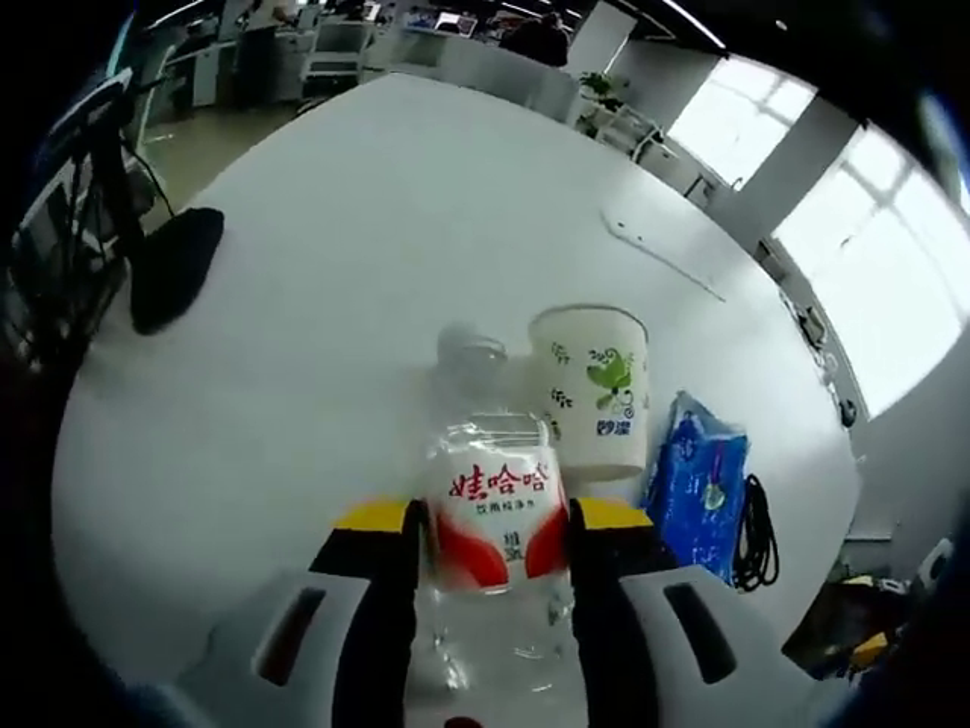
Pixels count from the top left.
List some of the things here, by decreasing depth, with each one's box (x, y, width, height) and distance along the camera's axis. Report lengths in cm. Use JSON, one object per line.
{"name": "blue tissue pack", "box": [641, 391, 108, 193], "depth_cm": 16.9}
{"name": "white paper cup", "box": [529, 305, 120, 177], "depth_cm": 14.0}

